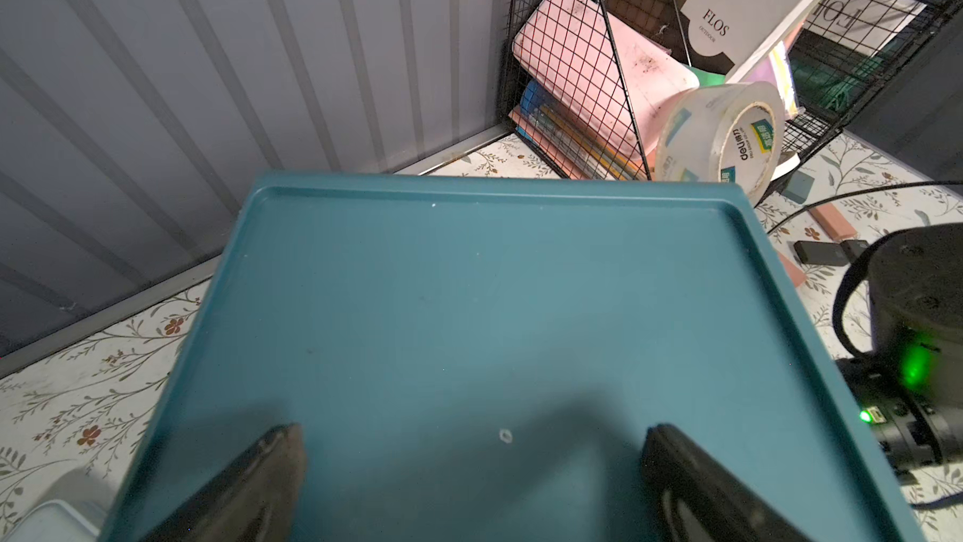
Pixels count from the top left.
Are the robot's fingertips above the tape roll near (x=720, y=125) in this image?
no

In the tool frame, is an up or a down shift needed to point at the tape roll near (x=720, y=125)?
up

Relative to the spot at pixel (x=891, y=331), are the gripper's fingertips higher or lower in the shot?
lower

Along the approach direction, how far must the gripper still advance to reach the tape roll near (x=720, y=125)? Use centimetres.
23.2

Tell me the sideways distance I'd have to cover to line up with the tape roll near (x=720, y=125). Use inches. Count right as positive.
8.0

